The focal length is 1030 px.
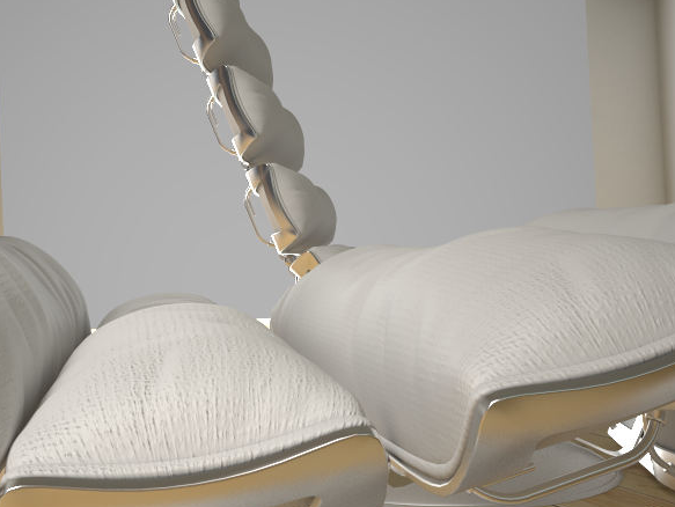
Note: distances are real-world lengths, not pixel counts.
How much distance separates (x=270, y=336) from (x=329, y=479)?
0.08 metres

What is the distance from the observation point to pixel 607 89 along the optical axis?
8.35m

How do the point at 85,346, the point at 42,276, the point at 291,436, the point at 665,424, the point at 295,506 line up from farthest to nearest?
the point at 42,276
the point at 665,424
the point at 85,346
the point at 295,506
the point at 291,436

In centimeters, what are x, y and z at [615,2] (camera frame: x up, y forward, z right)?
(201, 841, 221)

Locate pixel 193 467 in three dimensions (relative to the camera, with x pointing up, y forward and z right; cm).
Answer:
(-7, 32, -4)

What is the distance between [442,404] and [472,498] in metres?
1.19

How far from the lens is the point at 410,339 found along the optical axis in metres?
0.43

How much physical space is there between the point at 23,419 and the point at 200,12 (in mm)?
1225

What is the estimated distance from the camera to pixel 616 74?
839 cm

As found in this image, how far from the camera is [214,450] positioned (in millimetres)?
325

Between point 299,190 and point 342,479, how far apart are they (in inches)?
48.0

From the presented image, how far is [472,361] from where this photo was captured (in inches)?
13.8

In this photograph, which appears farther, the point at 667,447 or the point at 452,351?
the point at 667,447

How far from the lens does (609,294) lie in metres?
0.36

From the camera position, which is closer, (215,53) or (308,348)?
(308,348)

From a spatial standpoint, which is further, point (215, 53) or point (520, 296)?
point (215, 53)

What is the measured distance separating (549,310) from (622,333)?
0.02m

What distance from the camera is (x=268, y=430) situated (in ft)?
1.08

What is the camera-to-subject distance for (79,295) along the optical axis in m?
0.70

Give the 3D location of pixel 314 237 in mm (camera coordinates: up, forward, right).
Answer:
(26, 1714, -39)

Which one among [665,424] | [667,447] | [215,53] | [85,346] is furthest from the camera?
[215,53]

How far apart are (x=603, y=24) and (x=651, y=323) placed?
8456 millimetres

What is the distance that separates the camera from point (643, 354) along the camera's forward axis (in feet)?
1.14
